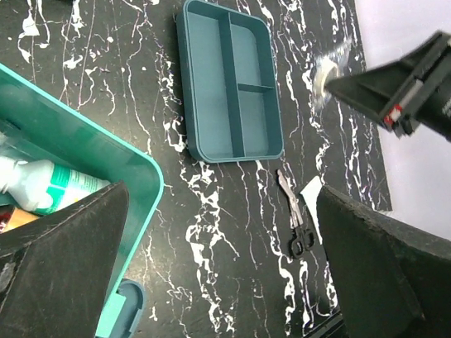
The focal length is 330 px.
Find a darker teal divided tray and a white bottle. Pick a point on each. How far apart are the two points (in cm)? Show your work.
Darker teal divided tray: at (227, 66), depth: about 45.9 cm
White bottle: at (43, 186), depth: about 26.5 cm
Gap in the image plane: about 21.3 cm
Depth gap = 45.9 - 26.5 = 19.4 cm
Straight-line distance = sqrt(gap in the image plane^2 + depth gap^2) = sqrt(21.3^2 + 19.4^2) = 28.8 cm
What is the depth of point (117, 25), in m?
0.375
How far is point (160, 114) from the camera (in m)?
0.394
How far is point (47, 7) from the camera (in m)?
0.329
